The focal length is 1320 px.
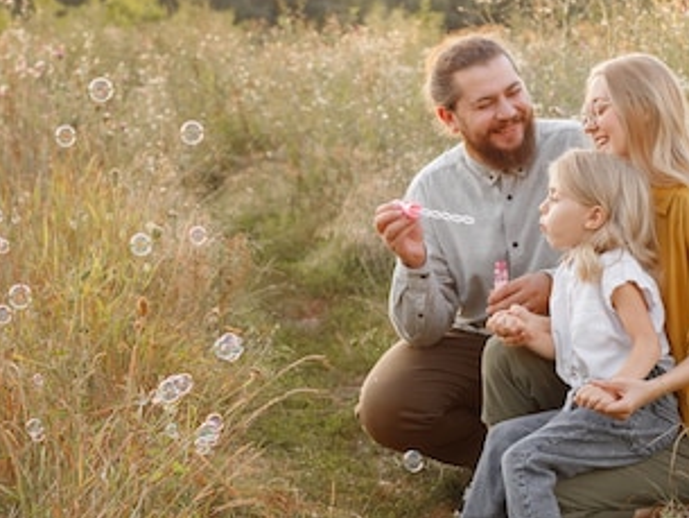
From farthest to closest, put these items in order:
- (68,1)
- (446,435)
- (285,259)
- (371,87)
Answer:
1. (68,1)
2. (371,87)
3. (285,259)
4. (446,435)

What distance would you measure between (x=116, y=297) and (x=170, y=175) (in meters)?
2.09

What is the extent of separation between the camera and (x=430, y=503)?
4.30m

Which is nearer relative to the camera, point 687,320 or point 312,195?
point 687,320

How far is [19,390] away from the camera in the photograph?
316cm

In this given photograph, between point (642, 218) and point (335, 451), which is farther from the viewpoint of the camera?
point (335, 451)

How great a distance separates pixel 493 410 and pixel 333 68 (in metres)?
6.10

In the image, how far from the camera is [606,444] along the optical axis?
3.39 m

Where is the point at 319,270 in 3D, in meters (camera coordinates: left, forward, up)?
(0.12, 6.54, -0.06)

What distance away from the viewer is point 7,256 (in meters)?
4.25

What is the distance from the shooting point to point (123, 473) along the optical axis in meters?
3.00

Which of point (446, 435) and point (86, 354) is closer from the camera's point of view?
point (86, 354)

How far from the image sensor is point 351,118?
27.5 feet

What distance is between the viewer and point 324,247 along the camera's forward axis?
6772 millimetres

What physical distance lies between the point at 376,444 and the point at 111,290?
111cm

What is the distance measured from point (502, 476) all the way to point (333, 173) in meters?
4.33

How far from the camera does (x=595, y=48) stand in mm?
7617

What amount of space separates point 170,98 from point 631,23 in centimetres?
353

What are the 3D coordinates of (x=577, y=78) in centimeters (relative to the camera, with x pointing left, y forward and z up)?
(-122, 720, 95)

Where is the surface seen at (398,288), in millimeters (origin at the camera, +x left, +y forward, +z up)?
(-164, 4089, -90)

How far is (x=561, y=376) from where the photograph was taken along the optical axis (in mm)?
3580

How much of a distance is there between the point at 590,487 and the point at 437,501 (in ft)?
3.28

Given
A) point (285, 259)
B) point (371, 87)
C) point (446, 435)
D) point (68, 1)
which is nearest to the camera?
point (446, 435)
